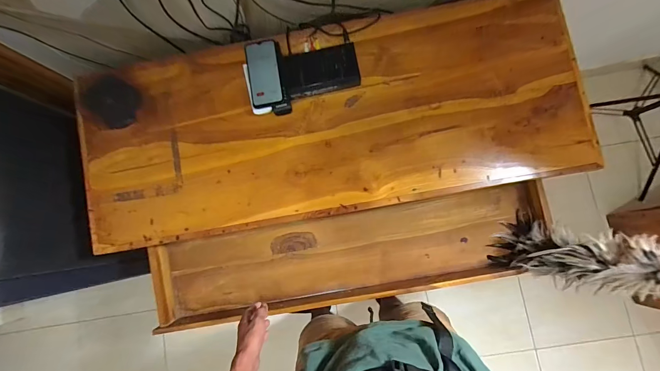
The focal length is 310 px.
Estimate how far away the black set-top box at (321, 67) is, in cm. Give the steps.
Opposite edges: (283, 79), (358, 63)
Physical span across the line of sight ≈ 17.9 cm
Apparent span = sqrt((358 - 283)^2 + (79 - 63)^2) = 77 px
Distance = focal length * physical span / apparent span = 310 * 17.9 / 77 = 72.1 cm
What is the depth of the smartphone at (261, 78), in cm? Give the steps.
Opposite edges: (259, 42), (268, 107)
Physical span across the line of sight ≈ 15.3 cm
Apparent span = sqrt((268 - 259)^2 + (107 - 42)^2) = 66 px
Distance = focal length * physical span / apparent span = 310 * 15.3 / 66 = 71.9 cm
